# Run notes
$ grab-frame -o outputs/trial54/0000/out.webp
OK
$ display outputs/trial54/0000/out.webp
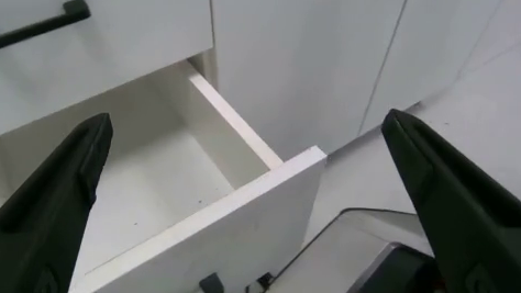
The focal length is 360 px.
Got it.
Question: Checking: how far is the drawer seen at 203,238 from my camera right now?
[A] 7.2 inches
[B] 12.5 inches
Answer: B

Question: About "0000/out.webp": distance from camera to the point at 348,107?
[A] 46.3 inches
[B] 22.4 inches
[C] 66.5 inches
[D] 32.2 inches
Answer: D

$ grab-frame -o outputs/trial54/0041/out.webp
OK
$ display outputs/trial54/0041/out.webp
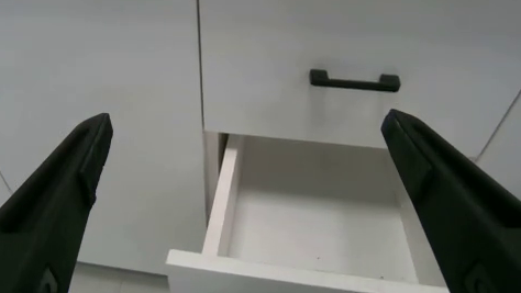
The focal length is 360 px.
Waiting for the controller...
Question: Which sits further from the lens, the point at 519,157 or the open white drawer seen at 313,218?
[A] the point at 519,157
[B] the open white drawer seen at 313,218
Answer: B

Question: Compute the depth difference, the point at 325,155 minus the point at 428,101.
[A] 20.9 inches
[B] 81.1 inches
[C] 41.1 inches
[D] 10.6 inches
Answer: D

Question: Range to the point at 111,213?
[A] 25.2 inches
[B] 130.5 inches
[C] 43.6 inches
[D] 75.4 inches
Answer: A

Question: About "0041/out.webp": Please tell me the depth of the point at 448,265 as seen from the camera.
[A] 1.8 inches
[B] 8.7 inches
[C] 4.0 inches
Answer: C

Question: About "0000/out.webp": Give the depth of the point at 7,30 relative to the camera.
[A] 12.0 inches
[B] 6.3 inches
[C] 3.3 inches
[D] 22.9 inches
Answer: A

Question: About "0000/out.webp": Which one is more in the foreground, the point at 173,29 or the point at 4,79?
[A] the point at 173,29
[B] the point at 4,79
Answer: B

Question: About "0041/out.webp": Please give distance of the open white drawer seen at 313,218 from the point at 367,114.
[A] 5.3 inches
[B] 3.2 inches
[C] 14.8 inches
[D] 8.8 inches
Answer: D

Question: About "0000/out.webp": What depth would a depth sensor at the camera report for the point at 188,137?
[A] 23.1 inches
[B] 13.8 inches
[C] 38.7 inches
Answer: A

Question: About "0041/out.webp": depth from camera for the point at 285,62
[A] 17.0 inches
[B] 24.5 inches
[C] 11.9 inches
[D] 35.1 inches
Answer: A

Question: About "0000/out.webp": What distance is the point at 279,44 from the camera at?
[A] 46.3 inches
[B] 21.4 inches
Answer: B

